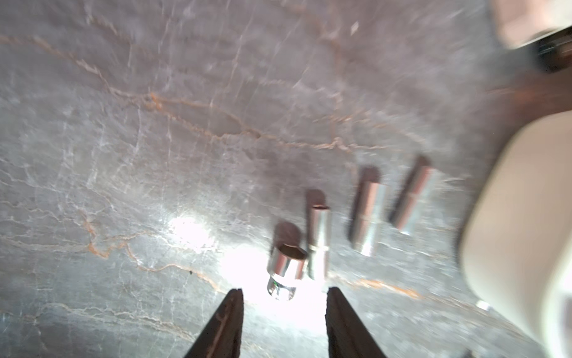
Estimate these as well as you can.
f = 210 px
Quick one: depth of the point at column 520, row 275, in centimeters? It's about 12.4 centimeters away.
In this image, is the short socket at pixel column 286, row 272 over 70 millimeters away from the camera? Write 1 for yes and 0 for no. 1
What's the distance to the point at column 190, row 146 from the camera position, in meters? The depth is 0.141 meters.
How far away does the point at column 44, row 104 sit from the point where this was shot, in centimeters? About 12.9 centimeters.
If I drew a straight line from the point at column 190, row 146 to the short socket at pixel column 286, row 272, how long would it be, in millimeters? Just about 101 millimeters.
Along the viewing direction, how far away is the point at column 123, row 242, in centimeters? It's 14.2 centimeters away.
